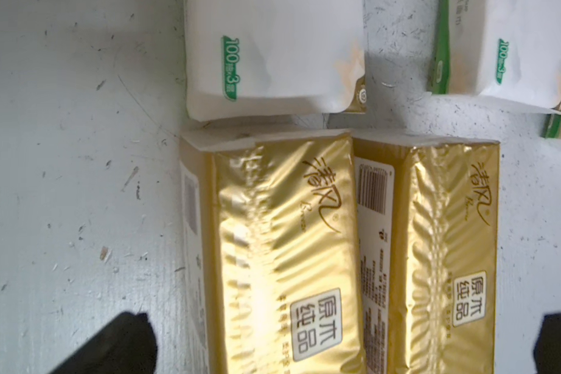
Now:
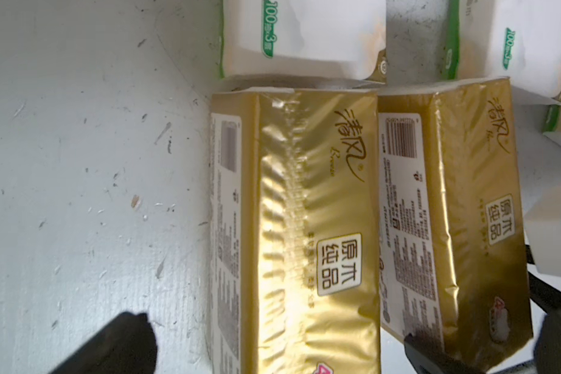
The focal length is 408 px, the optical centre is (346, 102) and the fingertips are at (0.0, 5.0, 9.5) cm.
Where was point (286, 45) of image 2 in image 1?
[251, 85]
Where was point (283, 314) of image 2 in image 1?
out of view
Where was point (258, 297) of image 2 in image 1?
[228, 368]
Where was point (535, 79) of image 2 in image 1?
[531, 91]
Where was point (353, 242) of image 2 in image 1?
[331, 299]
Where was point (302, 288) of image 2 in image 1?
[276, 354]
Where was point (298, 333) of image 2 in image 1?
out of view
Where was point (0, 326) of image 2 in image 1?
out of view
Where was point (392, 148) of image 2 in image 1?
[364, 199]
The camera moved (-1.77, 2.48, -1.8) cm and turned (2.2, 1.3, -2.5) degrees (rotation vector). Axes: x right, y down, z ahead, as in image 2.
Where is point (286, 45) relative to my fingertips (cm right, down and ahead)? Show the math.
Same point in image 1: (251, 85)
Lens distortion: small
Without the rotation = (251, 85) rotated by (-2.2, -1.3, 2.5) degrees = (242, 96)
Parallax in y = 96 - 45 = 51 px
Pixels from centre = 96 - 102 = -6 px
Depth = (focal length · move down - pixels from centre · move ahead) / parallax = (408 · 2.48 - (-6) · (-1.8)) / 51 = (1011.84 - 10.8) / 51 = 1001.04 / 51 = 19.6 cm
Right of the camera ≈ -2.9 cm
Down from the camera ≈ -2.5 cm
From the fingertips = (right, down, depth) - fingertips = (-2.9, -2.5, 19.6) - (0.0, 5.0, 9.5) = (-2.9, -7.5, 10.1) cm
Would the fingertips close on that exact spot? no
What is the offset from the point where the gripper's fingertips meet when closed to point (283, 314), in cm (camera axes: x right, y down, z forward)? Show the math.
Same point in image 1: out of view, so can't triangulate
Depth ≈ 17.7 cm
Right of the camera ≈ -2.7 cm
Down from the camera ≈ 8.6 cm
From the fingertips = (right, down, depth) - fingertips = (-2.7, 8.6, 17.7) - (0.0, 5.0, 9.5) = (-2.7, 3.6, 8.2) cm
Would the fingertips close on that exact spot? no
